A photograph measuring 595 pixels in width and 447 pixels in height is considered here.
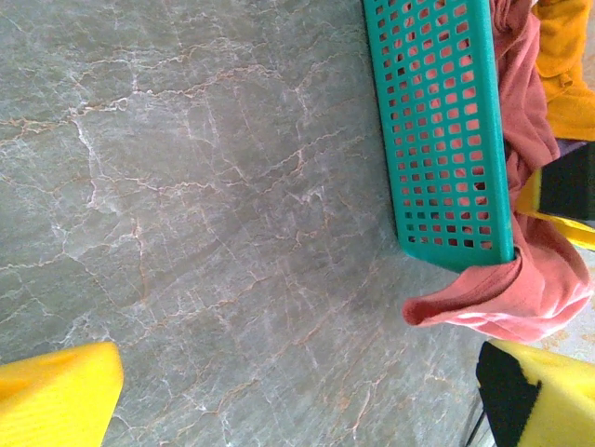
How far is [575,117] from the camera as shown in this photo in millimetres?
364

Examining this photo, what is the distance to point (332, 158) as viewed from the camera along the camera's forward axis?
28.1cm

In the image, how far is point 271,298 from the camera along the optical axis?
0.779 ft

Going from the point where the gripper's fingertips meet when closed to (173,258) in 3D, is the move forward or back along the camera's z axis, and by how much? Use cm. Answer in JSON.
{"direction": "forward", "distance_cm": 10.0}

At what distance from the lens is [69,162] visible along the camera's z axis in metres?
0.162

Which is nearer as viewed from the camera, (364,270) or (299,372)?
(299,372)

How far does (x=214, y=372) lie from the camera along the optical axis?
8.21 inches

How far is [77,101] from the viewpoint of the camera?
16.5 centimetres

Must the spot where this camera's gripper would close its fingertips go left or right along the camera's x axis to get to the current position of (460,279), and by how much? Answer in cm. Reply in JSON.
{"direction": "right", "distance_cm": 11.0}

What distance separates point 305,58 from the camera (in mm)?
264

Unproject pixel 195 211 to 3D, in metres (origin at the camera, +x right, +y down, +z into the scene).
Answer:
(-0.054, -0.007, 0.203)

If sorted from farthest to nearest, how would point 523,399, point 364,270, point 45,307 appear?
1. point 364,270
2. point 45,307
3. point 523,399

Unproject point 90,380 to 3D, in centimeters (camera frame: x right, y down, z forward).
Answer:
(-4.7, 3.6, 8.3)

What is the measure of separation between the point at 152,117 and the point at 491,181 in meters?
0.209

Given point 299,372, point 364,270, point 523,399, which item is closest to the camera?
point 523,399

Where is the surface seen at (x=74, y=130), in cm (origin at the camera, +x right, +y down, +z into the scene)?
(-9.8, -4.2, 16.4)

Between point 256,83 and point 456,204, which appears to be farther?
point 456,204

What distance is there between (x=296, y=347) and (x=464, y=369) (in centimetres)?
28.3

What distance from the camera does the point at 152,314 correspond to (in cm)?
18.6

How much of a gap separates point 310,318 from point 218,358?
7.7 cm

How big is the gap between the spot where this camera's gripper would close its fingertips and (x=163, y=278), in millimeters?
118

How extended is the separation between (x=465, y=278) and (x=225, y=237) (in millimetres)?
157

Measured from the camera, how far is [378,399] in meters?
0.315

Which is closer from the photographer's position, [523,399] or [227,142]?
[523,399]

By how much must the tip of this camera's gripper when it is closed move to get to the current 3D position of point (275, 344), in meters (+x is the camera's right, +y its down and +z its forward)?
(-0.013, 0.044, 0.146)

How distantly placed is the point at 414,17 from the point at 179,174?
0.206 metres

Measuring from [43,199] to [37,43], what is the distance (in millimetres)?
67
